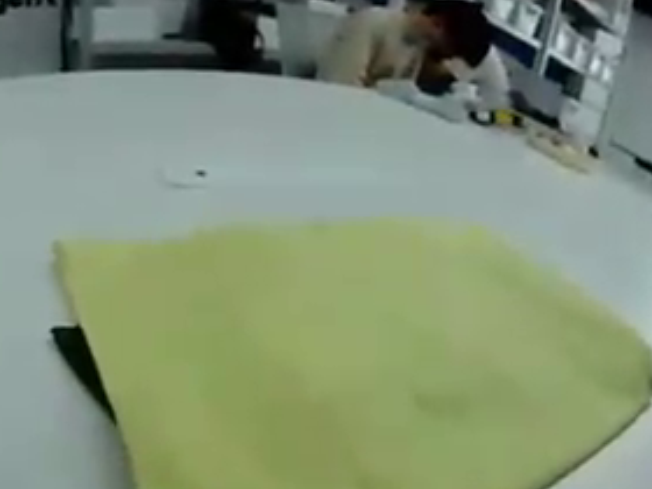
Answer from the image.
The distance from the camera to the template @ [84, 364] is 7.2in.
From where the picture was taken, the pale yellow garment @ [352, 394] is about 8.0in away.
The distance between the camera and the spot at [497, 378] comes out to 9.8in.
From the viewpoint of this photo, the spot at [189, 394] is 6.9in away.
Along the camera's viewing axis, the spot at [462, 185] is 23.4in out.
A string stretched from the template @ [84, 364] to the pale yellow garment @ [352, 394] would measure 4.5in.
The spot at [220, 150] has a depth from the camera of 18.8in.
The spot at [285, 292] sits 10.2in from the camera.
